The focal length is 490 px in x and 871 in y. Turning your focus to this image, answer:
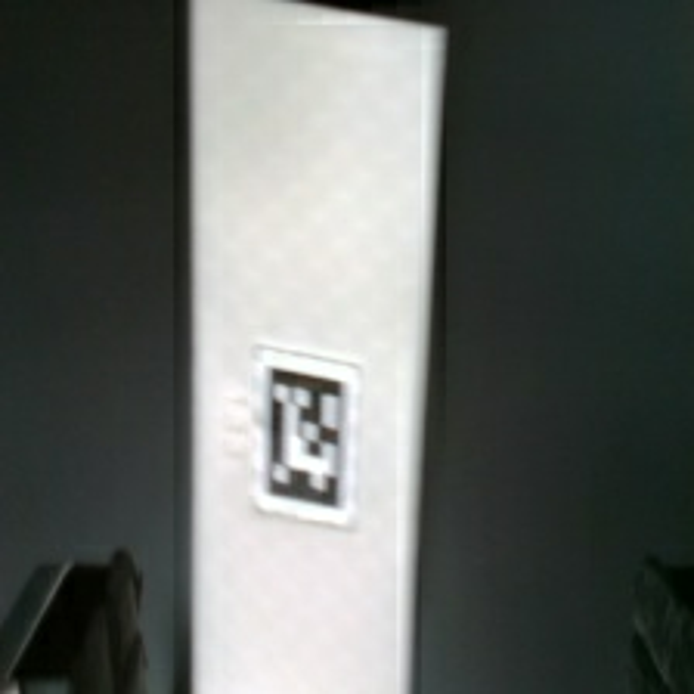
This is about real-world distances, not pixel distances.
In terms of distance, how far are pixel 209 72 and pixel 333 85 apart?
0.031 m

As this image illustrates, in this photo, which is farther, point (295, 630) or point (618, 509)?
point (618, 509)

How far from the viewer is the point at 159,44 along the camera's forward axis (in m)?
0.148

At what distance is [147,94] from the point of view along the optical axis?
5.91 inches

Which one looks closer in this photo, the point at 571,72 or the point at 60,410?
the point at 571,72

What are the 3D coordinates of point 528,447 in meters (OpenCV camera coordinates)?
(0.056, 0.019, 0.157)

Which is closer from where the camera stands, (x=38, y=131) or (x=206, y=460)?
(x=206, y=460)

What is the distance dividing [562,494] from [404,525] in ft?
0.198

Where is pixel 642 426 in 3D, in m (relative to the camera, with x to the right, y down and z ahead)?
(0.091, 0.015, 0.154)

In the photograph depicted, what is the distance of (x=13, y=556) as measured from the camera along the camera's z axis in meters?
0.172

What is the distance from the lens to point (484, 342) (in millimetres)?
154

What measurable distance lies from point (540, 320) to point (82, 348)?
14.7 cm

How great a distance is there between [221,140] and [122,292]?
0.058m

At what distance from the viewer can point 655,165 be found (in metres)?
0.144

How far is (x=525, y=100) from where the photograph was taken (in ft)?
0.473

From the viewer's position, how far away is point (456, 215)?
0.490 ft

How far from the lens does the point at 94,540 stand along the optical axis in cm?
16.9

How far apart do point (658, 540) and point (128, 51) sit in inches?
7.37

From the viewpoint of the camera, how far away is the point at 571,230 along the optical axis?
148mm

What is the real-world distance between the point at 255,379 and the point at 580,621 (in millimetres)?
117

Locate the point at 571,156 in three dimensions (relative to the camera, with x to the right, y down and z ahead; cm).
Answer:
(6.5, -3.1, 14.5)
